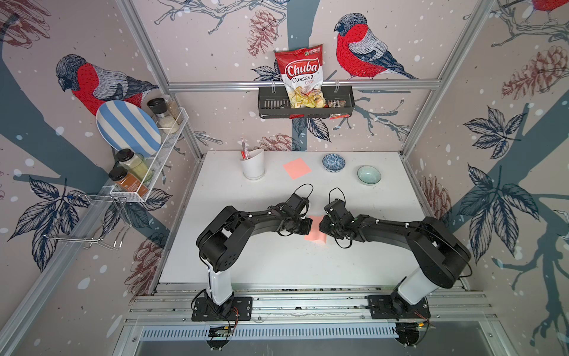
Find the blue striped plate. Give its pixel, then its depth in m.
(137, 132), 0.752 m
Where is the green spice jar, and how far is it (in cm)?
(134, 164), 65.6 cm
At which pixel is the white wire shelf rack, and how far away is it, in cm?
(137, 184), 64.5 cm
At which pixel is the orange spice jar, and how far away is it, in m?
(130, 182), 0.634 m
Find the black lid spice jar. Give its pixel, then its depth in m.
(168, 124), 0.849 m
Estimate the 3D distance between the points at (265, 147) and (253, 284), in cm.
71.0
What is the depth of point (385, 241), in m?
0.58
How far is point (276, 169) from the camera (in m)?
1.15
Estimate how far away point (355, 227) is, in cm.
65.8
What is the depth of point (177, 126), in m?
0.88
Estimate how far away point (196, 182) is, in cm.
111.6
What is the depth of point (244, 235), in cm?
49.6
